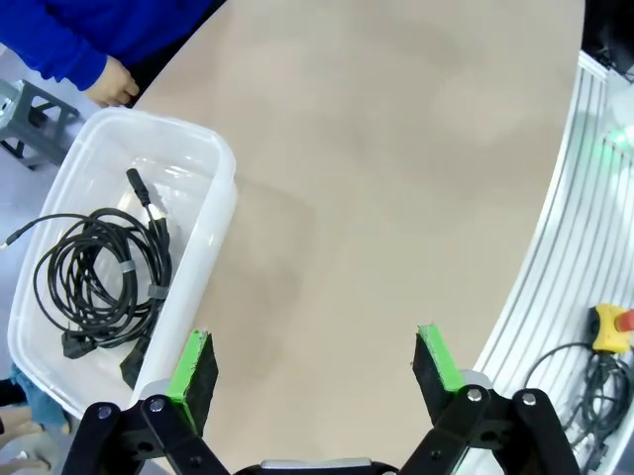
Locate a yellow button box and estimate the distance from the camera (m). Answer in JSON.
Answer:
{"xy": [610, 328], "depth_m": 0.454}

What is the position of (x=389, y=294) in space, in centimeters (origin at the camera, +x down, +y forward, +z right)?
(5.8, 40.9, 8.6)

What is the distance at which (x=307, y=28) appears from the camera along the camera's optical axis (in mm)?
492

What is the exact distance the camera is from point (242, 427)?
387 mm

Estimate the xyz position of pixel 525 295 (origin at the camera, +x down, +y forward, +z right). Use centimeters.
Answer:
(8.8, 53.9, 35.9)

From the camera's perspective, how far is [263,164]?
450 millimetres

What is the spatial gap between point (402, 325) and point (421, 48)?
40.2cm

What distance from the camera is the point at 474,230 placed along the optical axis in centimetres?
41.7

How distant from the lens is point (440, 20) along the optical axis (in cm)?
48.5

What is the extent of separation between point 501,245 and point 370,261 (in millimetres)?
171

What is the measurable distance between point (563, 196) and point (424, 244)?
0.383 m

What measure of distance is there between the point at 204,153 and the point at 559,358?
2.126ft

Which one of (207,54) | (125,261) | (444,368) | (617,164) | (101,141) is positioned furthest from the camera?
(617,164)

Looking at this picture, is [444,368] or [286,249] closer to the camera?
[444,368]

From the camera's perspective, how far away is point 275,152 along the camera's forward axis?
1.483ft

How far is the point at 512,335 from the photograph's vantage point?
20.77 inches

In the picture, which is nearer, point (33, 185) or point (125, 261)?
point (125, 261)

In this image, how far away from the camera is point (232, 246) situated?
43.1 centimetres
